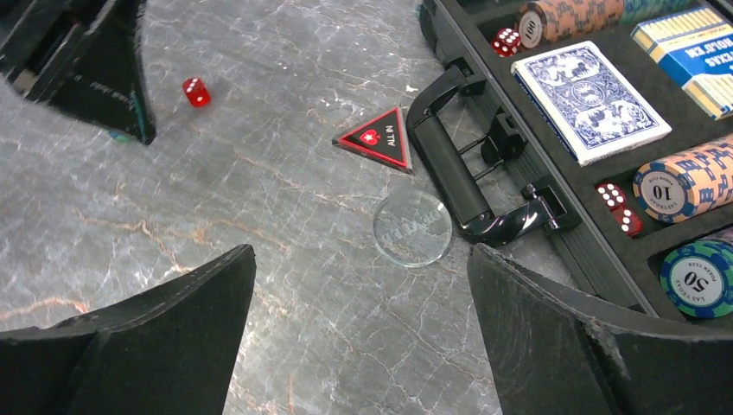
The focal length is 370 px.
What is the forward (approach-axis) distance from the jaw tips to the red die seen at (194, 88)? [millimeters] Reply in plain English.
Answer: The forward offset of the red die seen at (194, 88) from the gripper's fingertips along the gripper's pointing direction is 195 mm.
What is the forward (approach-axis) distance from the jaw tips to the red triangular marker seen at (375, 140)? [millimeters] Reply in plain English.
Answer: The forward offset of the red triangular marker seen at (375, 140) from the gripper's fingertips along the gripper's pointing direction is 152 mm.
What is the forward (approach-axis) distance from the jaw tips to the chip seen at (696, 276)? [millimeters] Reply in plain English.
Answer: The forward offset of the chip seen at (696, 276) from the gripper's fingertips along the gripper's pointing direction is 20 mm.
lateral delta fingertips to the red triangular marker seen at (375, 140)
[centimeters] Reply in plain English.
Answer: The left/right gap between the gripper fingers and the red triangular marker seen at (375, 140) measures 1 cm to the right.
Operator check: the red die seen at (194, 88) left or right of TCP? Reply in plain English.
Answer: Relative to the end effector, the red die seen at (194, 88) falls on the left.
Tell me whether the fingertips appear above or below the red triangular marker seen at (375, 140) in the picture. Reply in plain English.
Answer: The fingertips appear below the red triangular marker seen at (375, 140) in the picture.
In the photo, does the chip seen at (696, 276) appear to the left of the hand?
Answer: no
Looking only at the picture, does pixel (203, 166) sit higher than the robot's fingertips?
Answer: Yes.
